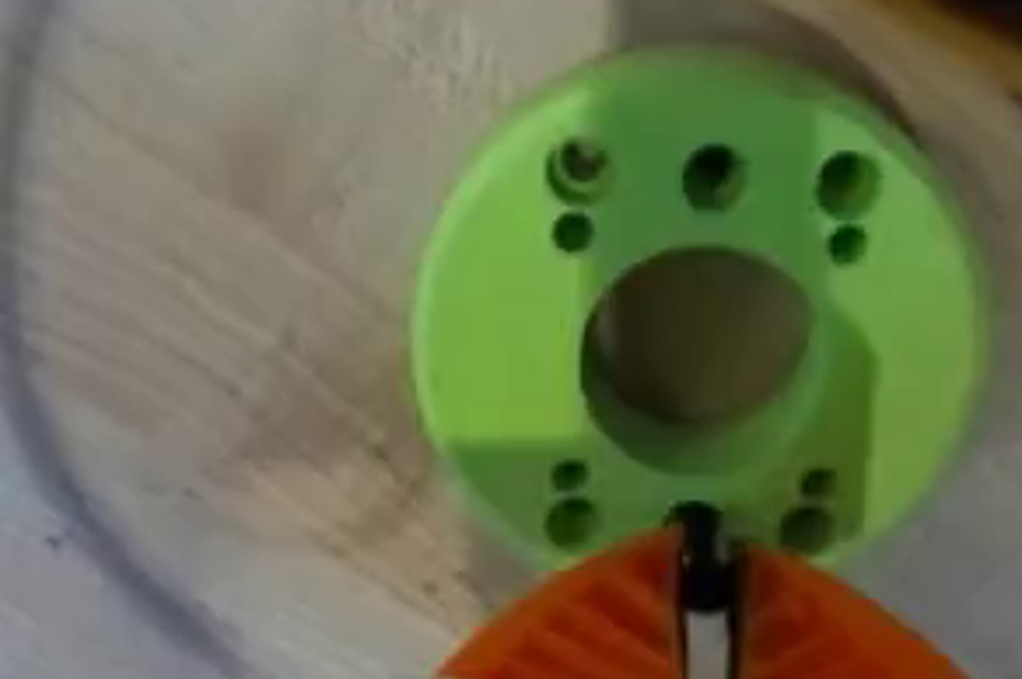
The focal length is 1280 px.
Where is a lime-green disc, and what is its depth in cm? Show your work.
Location: (687, 162)
Edge pixels: (418, 306), (981, 306)
Size in the image = 981 - 418 = 563 px
Actual size ≈ 8.4 cm
Depth = focal length × actual size / size in the image = 1280 × 8.4 / 563 = 19.1 cm
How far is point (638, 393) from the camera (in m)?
0.214
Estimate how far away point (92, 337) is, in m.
0.210
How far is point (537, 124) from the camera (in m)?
0.176
